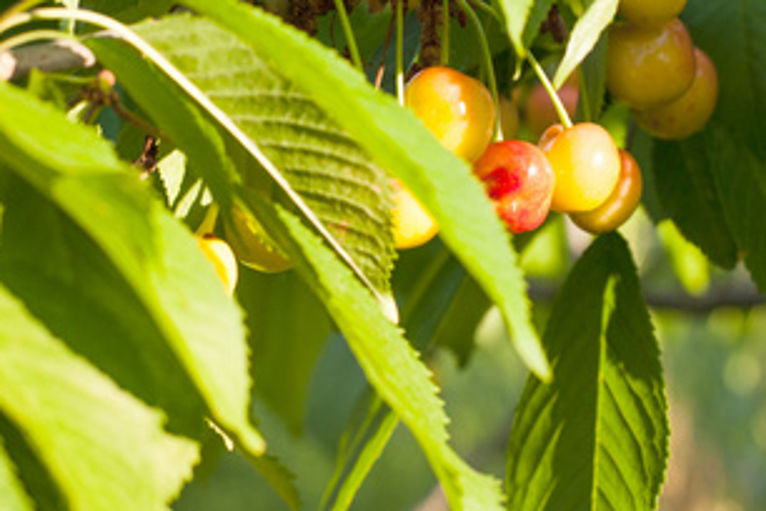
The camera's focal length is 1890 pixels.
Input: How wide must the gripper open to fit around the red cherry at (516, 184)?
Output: 2.0 centimetres
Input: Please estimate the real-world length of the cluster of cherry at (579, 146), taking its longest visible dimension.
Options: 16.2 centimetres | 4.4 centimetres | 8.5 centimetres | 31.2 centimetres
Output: 8.5 centimetres
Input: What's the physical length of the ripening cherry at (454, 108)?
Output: 2.2 centimetres
